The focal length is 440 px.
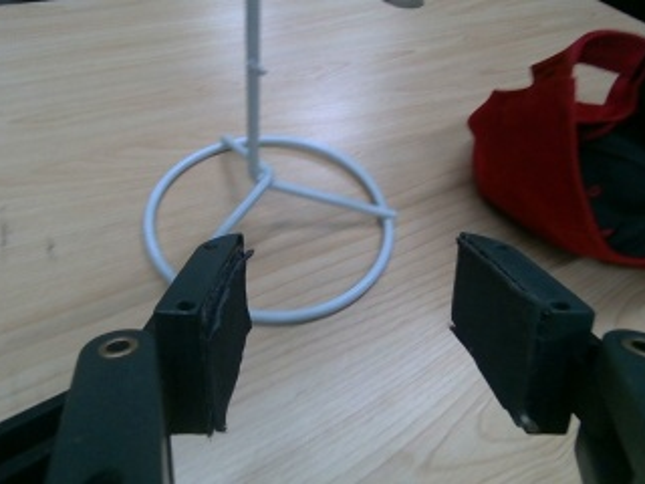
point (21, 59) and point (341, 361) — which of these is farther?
point (21, 59)

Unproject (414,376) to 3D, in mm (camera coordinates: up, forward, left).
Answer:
(-59, 194, -40)

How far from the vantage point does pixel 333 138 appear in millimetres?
298

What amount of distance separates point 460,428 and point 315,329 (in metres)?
0.073

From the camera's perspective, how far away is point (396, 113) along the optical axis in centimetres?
32.6

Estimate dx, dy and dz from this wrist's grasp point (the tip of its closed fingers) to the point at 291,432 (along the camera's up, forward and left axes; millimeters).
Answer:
(-69, 59, 18)

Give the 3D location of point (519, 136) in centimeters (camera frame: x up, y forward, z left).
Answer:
(5.1, 21.4, -9.5)

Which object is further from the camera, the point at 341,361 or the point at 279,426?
the point at 341,361

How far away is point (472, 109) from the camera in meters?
0.344

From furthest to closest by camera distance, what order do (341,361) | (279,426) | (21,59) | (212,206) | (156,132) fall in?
(21,59) → (156,132) → (212,206) → (341,361) → (279,426)

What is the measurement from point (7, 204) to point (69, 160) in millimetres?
44

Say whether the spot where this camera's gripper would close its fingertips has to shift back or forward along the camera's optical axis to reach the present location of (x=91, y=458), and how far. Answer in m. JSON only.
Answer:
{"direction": "back", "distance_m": 0.066}

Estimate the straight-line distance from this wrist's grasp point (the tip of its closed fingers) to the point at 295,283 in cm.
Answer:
10.7

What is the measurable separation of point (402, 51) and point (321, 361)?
30.9cm

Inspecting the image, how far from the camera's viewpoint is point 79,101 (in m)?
0.291

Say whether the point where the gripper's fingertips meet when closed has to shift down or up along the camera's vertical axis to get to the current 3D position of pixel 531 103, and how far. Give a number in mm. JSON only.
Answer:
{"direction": "up", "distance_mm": 70}

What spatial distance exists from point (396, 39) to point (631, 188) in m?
0.239

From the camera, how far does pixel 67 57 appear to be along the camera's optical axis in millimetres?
326

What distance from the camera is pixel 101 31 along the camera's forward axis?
0.358 meters

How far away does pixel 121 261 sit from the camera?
21.2cm

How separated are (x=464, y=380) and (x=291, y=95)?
0.759 ft

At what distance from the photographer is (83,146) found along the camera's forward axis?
0.859ft

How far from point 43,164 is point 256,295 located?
0.511 feet

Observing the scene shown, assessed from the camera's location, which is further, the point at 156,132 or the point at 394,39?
the point at 394,39

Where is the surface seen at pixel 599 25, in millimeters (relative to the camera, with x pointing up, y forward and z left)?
(238, 489, -303)

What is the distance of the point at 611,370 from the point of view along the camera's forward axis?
62mm

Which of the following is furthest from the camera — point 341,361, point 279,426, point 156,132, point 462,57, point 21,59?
point 462,57
